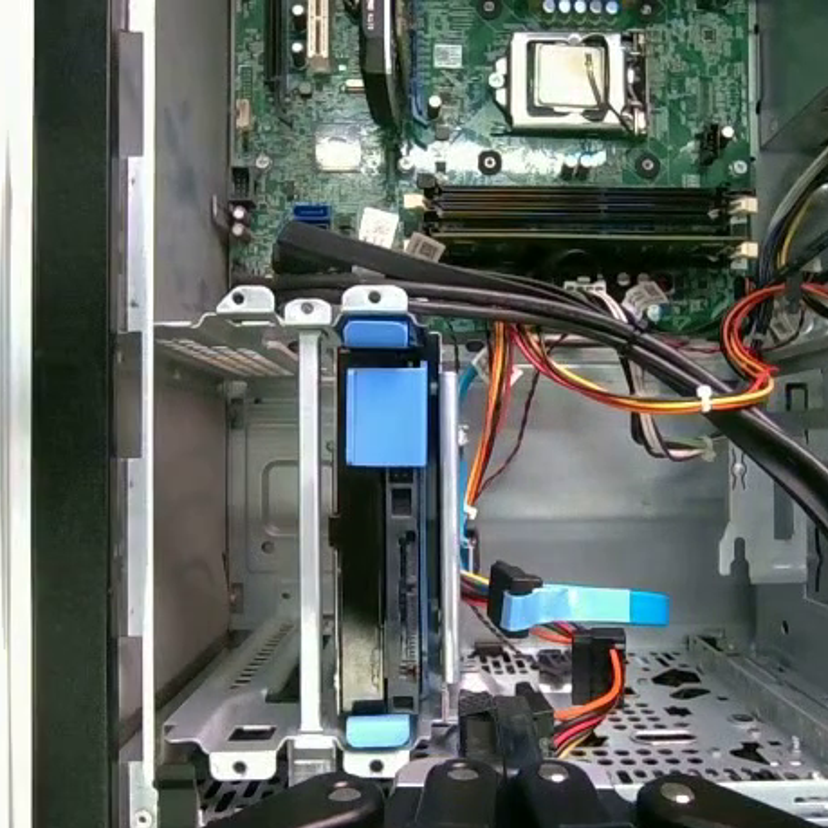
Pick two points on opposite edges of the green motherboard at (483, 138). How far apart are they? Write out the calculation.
Real size ≈ 24.2 cm
Edge pixels: (233, 138), (747, 138)
Apparent size = 747 - 233 = 514 px
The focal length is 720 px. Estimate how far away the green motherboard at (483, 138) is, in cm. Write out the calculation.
Depth = focal length * real size / apparent size = 720 * 24.2 / 514 = 33.9 cm
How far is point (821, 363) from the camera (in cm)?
28.0
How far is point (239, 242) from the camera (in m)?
0.326
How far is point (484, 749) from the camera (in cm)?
13.1
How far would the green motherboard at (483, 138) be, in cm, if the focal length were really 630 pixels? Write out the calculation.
Depth = focal length * real size / apparent size = 630 * 24.2 / 514 = 29.7 cm
